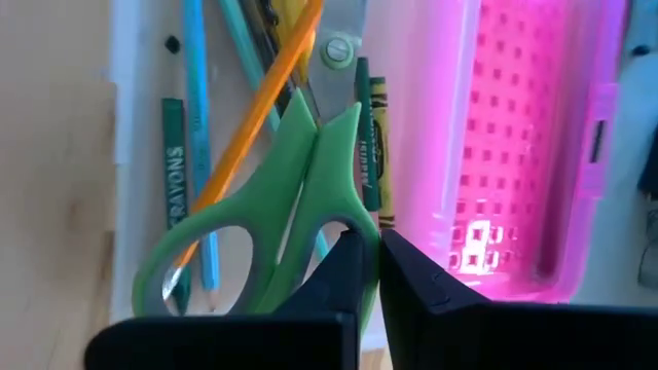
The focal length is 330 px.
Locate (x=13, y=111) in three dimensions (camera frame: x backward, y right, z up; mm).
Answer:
(-112, -109, 25)

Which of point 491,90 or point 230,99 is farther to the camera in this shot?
point 491,90

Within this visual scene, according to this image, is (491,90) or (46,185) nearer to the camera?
(46,185)

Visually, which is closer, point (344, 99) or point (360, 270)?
point (360, 270)

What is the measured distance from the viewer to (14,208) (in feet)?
0.378

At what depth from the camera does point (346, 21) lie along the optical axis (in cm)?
14.3

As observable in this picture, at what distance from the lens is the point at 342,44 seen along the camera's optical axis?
14.3cm

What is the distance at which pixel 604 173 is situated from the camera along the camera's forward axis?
0.230 m

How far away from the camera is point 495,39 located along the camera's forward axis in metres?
0.204

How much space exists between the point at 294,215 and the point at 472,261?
0.525 feet

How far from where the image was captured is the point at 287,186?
104 mm

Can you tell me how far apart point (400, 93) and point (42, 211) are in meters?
0.163

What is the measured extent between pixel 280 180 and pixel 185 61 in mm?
68

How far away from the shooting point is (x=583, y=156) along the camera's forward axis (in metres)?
0.229

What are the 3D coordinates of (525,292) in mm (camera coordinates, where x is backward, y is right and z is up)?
(-223, 128, -71)

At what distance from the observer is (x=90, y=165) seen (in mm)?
123

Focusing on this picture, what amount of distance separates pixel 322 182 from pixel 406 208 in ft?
0.269

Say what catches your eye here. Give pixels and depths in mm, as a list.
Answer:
- green-handled scissors (303, 176): 107 mm
